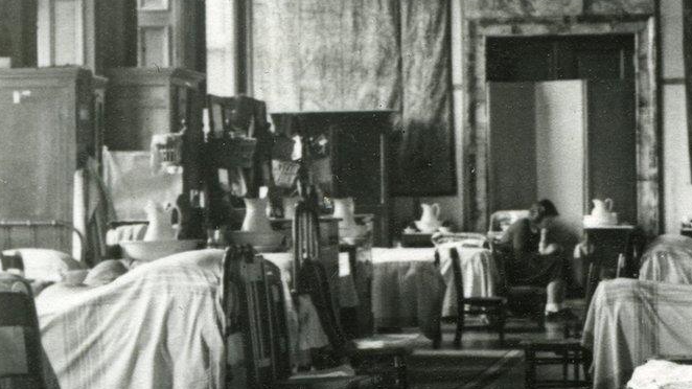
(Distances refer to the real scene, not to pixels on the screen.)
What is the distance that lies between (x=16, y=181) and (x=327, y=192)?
8.28ft

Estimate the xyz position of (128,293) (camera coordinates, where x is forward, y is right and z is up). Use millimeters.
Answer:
(4984, -849, -385)

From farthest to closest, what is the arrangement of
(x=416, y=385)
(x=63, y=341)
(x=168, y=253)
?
1. (x=416, y=385)
2. (x=168, y=253)
3. (x=63, y=341)

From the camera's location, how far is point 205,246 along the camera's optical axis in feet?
22.8

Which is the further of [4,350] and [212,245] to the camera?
[212,245]

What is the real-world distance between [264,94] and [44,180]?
25.0 ft

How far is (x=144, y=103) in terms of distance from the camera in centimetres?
1030

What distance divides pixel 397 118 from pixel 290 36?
1.75 m

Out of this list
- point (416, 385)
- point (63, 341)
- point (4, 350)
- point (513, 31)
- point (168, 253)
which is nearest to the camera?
point (4, 350)

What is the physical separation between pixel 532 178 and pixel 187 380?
11208 millimetres

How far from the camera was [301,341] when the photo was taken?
20.0 feet

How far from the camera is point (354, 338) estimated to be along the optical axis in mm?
7065

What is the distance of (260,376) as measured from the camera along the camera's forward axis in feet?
15.3

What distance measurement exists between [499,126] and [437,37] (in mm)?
1346

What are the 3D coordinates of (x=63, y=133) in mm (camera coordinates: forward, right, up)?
(8695, -1918, 415)

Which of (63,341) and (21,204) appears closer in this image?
(63,341)

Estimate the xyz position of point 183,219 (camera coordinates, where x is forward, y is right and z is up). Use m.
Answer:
(7.14, -0.91, -0.14)

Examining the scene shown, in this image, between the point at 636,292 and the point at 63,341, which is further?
the point at 636,292

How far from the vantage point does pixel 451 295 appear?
11.7 meters

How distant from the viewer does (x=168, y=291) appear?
498cm

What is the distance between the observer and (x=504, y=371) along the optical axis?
30.4ft

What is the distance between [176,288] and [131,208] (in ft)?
14.6

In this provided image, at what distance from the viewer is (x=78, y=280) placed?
228 inches
